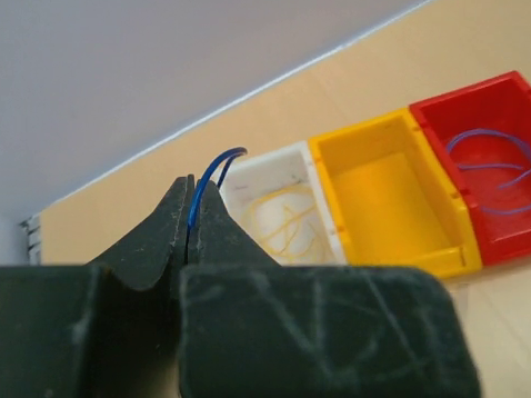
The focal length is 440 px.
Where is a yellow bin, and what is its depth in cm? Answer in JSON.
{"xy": [399, 210], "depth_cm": 50.9}
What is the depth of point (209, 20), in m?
0.598
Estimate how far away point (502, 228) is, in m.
0.454
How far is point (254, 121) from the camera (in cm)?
67.3
